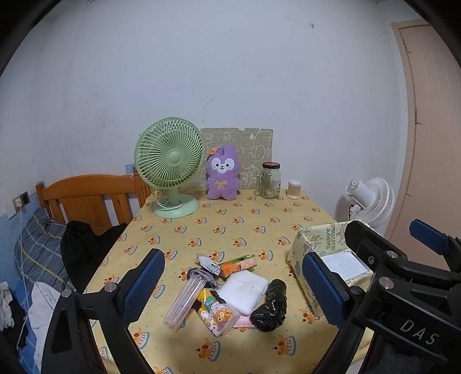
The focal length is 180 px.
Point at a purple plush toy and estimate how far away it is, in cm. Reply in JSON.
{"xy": [223, 165], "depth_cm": 68.2}
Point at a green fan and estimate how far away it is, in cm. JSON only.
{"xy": [168, 151], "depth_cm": 44.6}
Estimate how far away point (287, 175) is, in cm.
80.7
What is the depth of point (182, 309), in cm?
23.9
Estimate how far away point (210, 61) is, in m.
0.572
